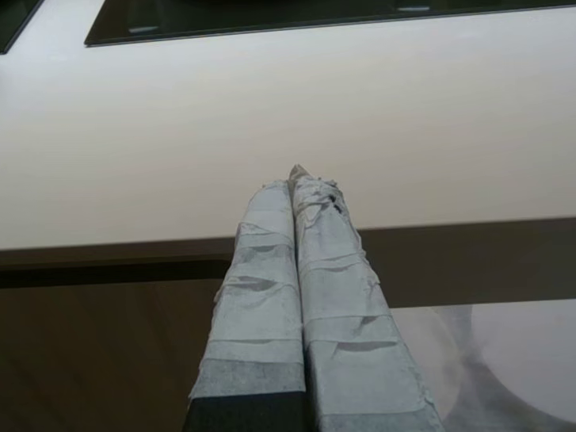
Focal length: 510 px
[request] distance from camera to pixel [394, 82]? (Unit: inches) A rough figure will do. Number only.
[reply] 16
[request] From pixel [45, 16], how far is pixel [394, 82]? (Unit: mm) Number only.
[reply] 391
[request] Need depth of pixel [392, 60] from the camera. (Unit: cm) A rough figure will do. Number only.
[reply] 43
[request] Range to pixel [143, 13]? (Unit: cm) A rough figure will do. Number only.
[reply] 52
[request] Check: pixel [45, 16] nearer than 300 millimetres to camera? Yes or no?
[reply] No
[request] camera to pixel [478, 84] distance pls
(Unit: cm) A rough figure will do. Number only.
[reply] 40
